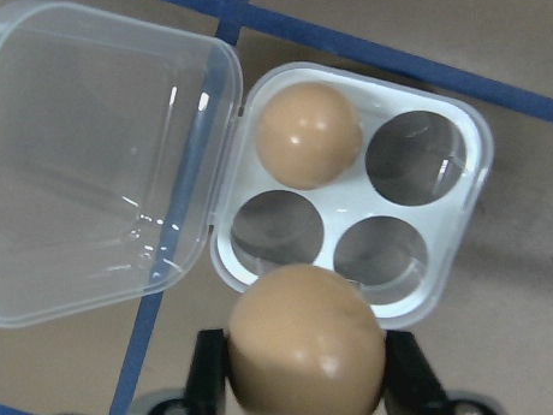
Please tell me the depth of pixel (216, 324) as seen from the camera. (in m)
Its depth is about 0.290 m.
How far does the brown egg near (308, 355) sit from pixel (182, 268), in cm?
approx 14.7 cm
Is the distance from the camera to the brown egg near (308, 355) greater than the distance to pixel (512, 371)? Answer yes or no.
no
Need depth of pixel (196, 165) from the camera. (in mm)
The depth is 258 mm.
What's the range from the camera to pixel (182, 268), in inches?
10.8 in from the camera.
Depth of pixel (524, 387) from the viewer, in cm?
The camera is 30.0 cm from pixel (524, 387).
